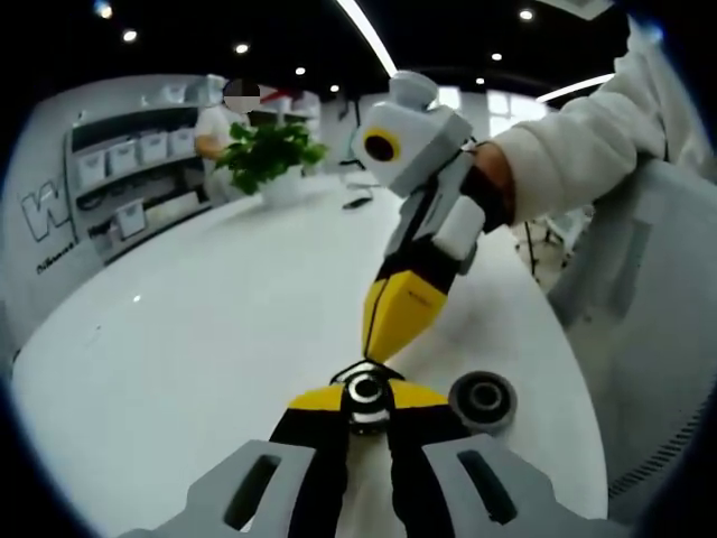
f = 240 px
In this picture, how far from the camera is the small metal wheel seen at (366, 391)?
0.122 m
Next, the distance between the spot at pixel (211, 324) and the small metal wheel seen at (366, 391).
0.182 m
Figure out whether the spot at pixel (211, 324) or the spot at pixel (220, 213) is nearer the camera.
the spot at pixel (211, 324)
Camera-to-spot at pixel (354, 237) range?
0.393 m
